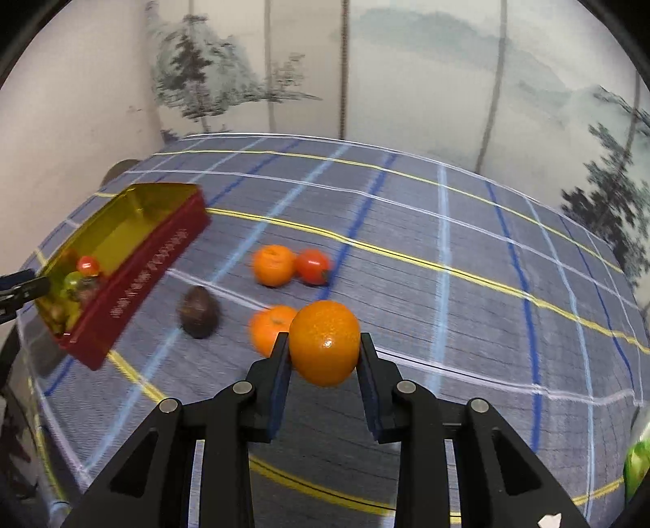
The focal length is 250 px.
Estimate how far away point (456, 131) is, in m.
0.617
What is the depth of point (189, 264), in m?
0.237
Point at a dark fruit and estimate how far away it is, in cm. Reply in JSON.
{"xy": [199, 312], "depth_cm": 16.7}
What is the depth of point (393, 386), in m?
0.077
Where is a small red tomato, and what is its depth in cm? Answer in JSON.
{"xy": [312, 262], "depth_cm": 20.4}
